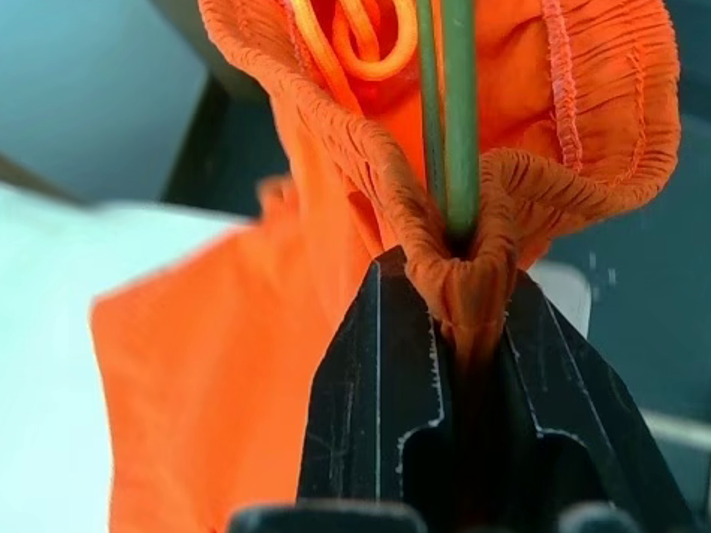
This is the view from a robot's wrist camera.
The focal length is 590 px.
Could you estimate how far the spot at pixel (629, 102) is from the camera? [centimetres]
About 12.2cm.
Need depth of the spot at pixel (545, 189) from the camera. [centimetres]
About 8.6cm.
Give an estimate of the distance between the spot at pixel (605, 379) and the spot at pixel (394, 373). [centimetres]
About 2.3cm.
What depth would a depth sensor at the camera report for the spot at pixel (539, 125)? [centimetres]
About 13.4cm.
So how much further back is the spot at pixel (319, 114) than the spot at pixel (605, 379), then? [centimetres]
About 3.2cm.
